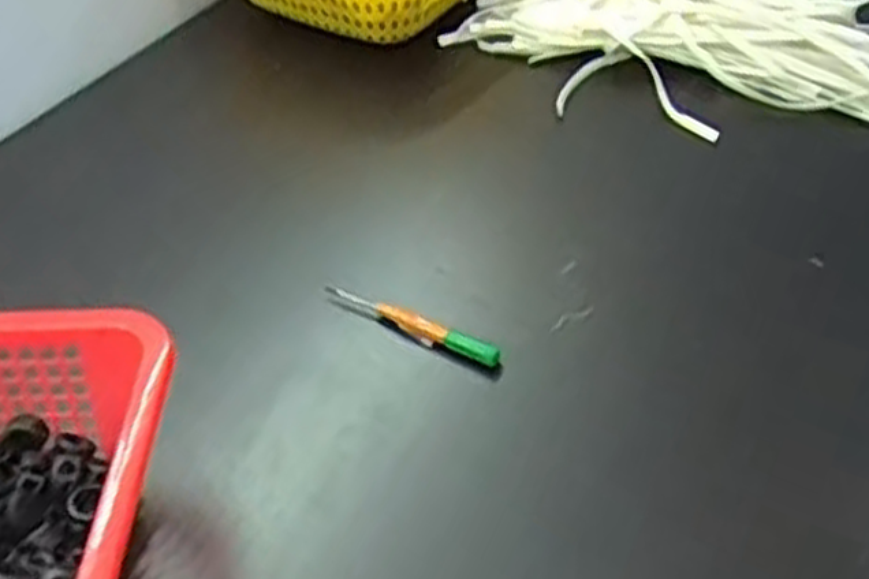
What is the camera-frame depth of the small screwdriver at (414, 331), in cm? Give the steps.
Edges: (326, 291), (500, 362)
Actual size parallel to the image plane ≈ 9.2 cm
Apparent size = sqrt((500 - 326)^2 + (362 - 291)^2) = 188 px
Focal length ≈ 1040 px
Distance from the camera = focal length * actual size / apparent size = 1040 * 9.2 / 188 = 50.9 cm
